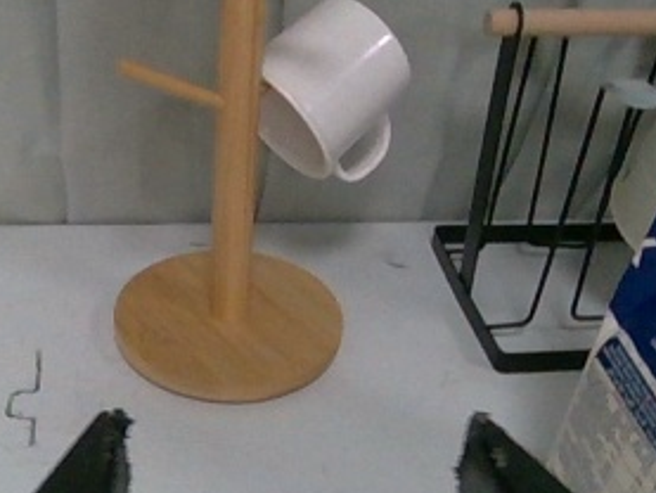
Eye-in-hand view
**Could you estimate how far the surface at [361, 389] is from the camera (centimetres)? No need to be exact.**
About 50 centimetres from the camera.

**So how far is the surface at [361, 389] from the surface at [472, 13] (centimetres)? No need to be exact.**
About 22 centimetres apart.

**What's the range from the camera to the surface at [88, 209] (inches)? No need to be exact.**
Depth: 23 inches.

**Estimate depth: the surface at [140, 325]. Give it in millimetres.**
The surface at [140, 325] sits about 501 millimetres away.

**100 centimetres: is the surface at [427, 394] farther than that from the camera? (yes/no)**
no

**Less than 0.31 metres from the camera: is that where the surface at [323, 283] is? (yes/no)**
no

